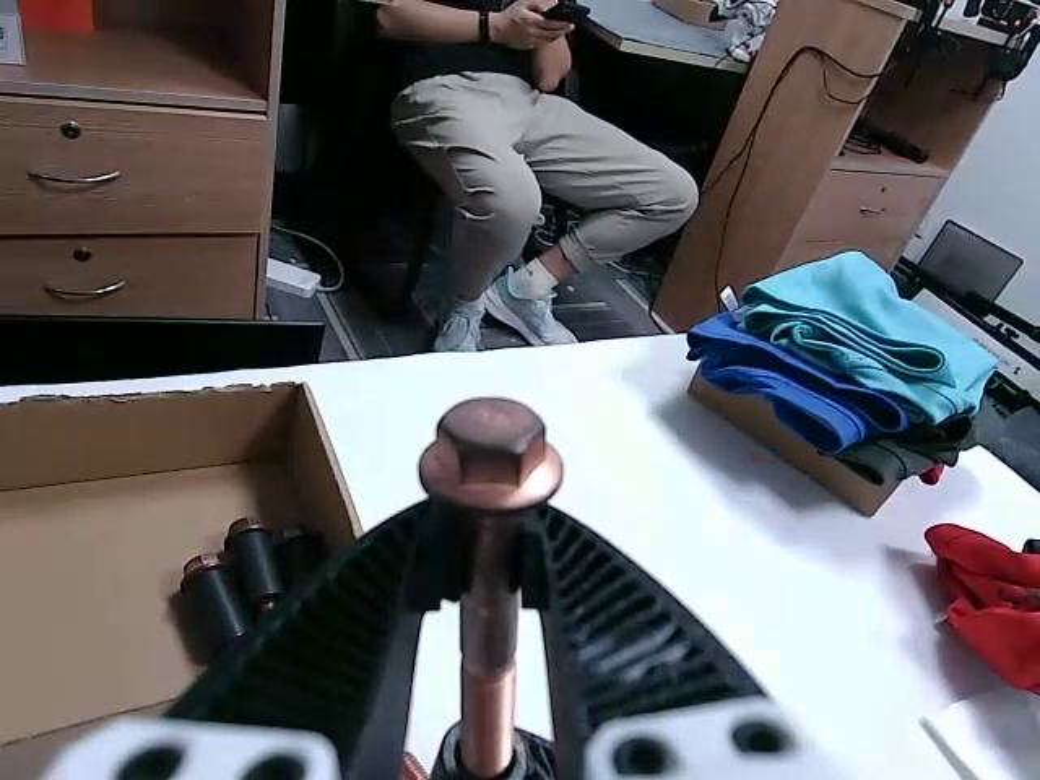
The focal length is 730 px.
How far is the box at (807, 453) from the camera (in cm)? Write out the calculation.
Physical span ~ 14.7 cm
Edges: (692, 382), (884, 501)
Span in pixels = sqrt((884 - 692)**2 + (501 - 382)**2) = 226 px
Distance = focal length * physical span / span in pixels = 730 * 14.7 / 226 = 47.5 cm
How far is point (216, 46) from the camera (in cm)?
116.9
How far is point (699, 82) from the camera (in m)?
2.08
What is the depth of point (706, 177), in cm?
199.7
